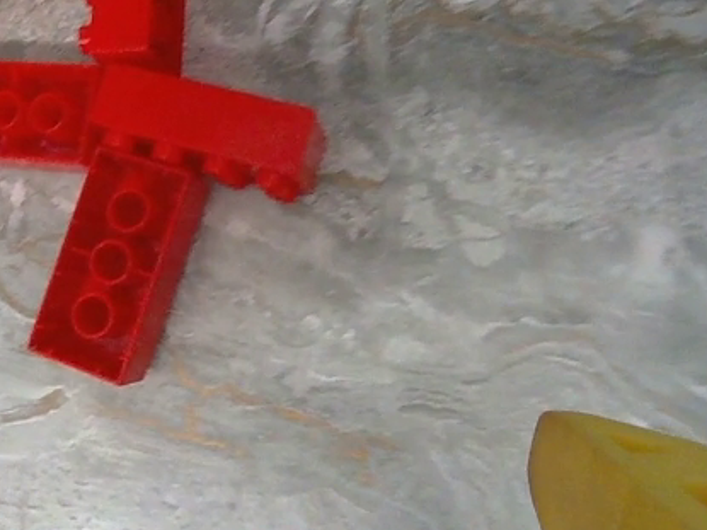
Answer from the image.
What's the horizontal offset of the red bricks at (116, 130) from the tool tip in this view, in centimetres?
Left 4.0 cm.

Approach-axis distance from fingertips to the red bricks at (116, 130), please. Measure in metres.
About 0.113 m.

